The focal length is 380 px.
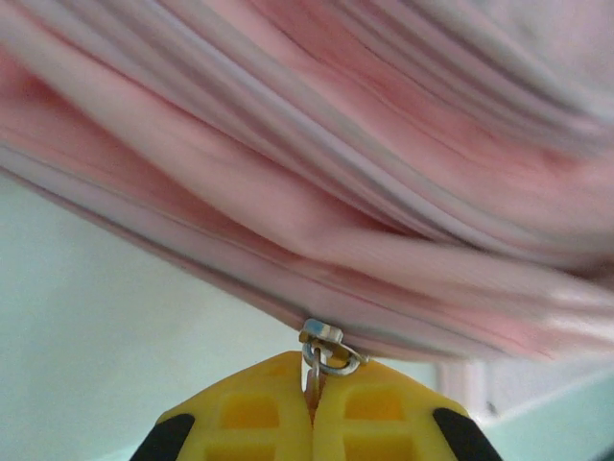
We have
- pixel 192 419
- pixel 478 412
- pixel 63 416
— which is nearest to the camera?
pixel 192 419

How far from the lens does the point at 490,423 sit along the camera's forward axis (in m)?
0.26

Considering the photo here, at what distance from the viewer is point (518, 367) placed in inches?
10.27

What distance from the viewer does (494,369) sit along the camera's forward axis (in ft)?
0.81

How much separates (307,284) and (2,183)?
135 mm

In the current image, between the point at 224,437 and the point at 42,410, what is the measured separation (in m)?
0.14

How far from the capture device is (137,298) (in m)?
0.17

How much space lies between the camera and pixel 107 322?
0.529ft

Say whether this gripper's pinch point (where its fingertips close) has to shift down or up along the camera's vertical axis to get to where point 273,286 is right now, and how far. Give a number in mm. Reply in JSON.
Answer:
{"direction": "up", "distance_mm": 22}

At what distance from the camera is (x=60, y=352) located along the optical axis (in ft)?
0.50

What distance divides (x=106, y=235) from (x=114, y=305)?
0.03 meters

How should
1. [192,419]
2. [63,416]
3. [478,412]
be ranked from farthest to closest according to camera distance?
[478,412], [63,416], [192,419]

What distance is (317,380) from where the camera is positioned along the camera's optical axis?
7.4 centimetres

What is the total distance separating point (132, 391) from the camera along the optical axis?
0.546 ft

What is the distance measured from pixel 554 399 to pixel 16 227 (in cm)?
38.5

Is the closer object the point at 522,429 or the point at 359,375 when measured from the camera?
the point at 359,375

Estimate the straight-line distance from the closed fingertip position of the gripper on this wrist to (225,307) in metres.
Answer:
0.10

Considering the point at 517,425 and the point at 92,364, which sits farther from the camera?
the point at 517,425

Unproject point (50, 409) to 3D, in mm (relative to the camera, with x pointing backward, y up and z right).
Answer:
(-152, -73, -105)

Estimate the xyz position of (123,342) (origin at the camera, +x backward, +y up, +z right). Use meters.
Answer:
(-0.164, -0.049, -0.081)

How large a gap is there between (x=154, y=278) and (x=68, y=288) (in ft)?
0.11

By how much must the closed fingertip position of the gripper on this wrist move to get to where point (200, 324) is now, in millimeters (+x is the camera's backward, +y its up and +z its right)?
(-86, -10, -53)

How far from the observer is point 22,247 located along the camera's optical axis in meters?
0.15

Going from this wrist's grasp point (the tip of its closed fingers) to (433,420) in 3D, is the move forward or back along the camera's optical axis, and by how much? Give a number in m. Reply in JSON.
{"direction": "back", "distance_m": 0.033}

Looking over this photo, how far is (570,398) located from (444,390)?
160 mm

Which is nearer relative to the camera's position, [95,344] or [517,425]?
[95,344]

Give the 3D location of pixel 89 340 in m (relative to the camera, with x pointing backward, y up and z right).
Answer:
(-0.158, -0.047, -0.092)
